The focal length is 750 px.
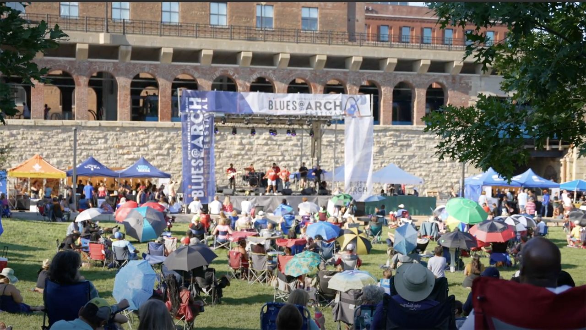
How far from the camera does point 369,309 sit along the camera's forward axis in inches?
341

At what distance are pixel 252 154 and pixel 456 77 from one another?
42.2 ft

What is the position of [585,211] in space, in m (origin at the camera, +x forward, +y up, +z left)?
(24.64, -1.52, -9.60)

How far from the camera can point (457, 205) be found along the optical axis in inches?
826

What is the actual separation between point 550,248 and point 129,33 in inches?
1524

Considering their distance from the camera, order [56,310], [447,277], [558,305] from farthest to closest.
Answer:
[447,277], [56,310], [558,305]

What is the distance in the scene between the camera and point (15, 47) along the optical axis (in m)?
9.16

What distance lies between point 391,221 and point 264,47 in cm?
1495

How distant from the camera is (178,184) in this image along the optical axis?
37781 millimetres

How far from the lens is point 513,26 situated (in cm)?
1018

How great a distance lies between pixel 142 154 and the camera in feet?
126

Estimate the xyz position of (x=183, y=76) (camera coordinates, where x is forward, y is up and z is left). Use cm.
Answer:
(4656, 546, 677)

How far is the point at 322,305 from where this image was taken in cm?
1341

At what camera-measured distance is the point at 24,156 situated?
3656cm

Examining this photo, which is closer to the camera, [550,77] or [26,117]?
[550,77]

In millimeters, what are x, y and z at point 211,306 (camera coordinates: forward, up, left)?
(13281, -2505, 1445)

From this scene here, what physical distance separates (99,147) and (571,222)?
23.1m

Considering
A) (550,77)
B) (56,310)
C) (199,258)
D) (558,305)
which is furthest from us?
(199,258)

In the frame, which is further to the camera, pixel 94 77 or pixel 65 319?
pixel 94 77

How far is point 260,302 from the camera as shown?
1373cm

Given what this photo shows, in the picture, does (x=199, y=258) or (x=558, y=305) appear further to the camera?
(x=199, y=258)

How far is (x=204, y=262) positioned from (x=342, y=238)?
6.18 m

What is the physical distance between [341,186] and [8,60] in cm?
3058
